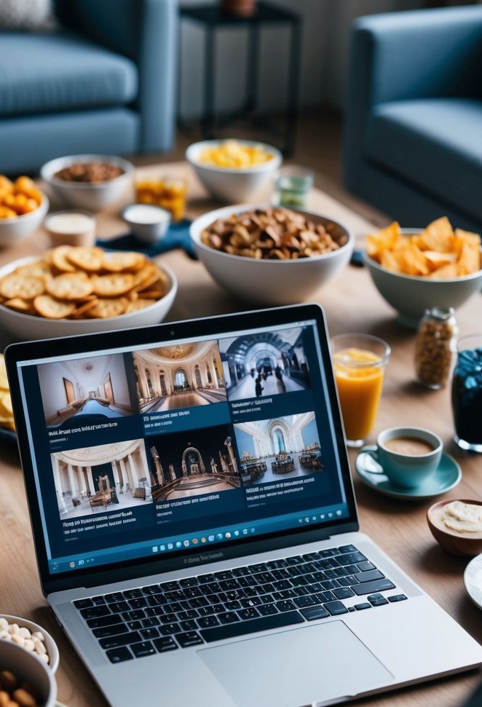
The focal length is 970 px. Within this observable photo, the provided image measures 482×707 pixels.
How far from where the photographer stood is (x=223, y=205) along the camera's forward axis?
7.17 ft

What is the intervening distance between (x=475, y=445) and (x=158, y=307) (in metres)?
0.54

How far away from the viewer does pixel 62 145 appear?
3.53m

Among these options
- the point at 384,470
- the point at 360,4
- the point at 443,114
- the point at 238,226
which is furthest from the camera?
the point at 360,4

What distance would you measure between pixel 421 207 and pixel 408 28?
0.63m

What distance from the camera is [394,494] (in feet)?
3.93

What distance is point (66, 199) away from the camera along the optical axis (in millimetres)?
2081

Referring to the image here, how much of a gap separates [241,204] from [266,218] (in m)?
0.48

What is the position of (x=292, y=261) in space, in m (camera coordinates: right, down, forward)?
(0.08, -0.15, 1.60)

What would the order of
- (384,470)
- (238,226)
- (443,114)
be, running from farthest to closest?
(443,114) > (238,226) > (384,470)

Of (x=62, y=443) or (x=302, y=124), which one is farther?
(x=302, y=124)

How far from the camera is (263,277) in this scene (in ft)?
5.33

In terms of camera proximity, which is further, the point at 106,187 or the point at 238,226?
the point at 106,187

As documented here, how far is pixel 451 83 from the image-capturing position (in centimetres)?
339

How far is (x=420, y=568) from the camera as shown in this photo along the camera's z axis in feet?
3.54

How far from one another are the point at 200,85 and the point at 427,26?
5.59 ft

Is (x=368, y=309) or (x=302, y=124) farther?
(x=302, y=124)

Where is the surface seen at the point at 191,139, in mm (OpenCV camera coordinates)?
(-232, -1012, 4565)

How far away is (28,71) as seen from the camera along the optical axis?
3.38 metres

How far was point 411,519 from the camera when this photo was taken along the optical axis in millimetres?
1176

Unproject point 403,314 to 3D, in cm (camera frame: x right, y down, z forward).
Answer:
(28, -7, 168)

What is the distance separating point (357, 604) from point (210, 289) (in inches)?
35.2

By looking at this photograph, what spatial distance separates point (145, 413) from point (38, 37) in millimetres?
3025
